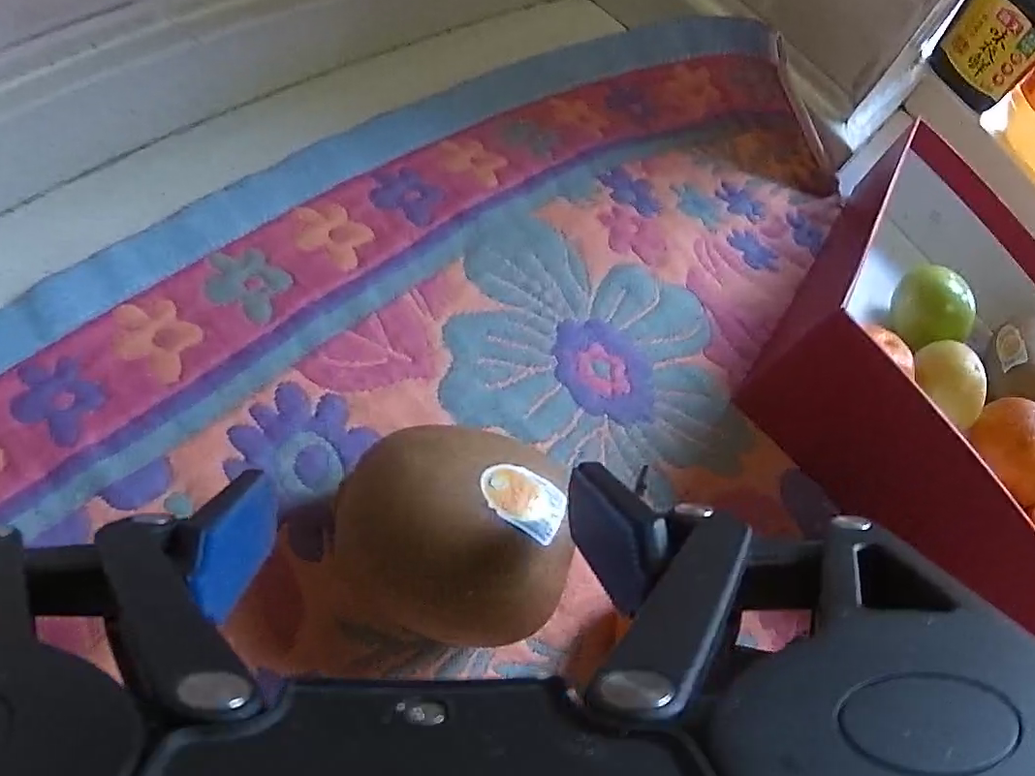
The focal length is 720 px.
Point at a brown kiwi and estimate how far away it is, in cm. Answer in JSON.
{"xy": [423, 549], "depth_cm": 16.5}
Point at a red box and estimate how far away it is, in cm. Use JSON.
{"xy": [832, 400], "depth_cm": 23.5}
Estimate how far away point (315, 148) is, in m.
0.284
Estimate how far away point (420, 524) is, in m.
0.166
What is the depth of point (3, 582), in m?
0.075
